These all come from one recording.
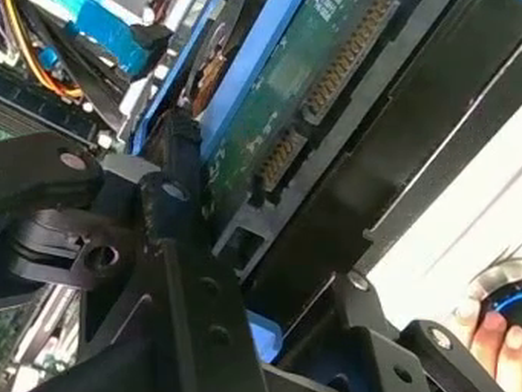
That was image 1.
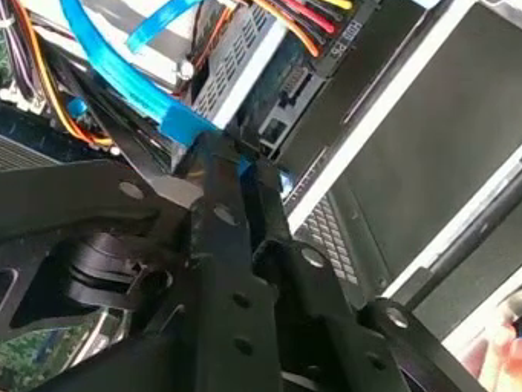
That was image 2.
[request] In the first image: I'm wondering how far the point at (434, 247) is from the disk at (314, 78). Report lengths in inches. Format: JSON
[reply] {"value_in": 13.7}
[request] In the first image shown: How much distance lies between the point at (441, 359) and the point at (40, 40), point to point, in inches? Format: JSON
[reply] {"value_in": 9.6}
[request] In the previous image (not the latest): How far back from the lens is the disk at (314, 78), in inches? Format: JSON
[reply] {"value_in": 4.5}
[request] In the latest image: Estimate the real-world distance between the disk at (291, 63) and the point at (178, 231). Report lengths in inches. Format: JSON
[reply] {"value_in": 3.6}
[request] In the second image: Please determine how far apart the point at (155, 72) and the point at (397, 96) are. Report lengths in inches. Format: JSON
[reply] {"value_in": 6.8}
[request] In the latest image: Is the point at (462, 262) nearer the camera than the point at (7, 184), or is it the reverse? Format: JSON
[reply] {"value": "point at (7, 184)"}
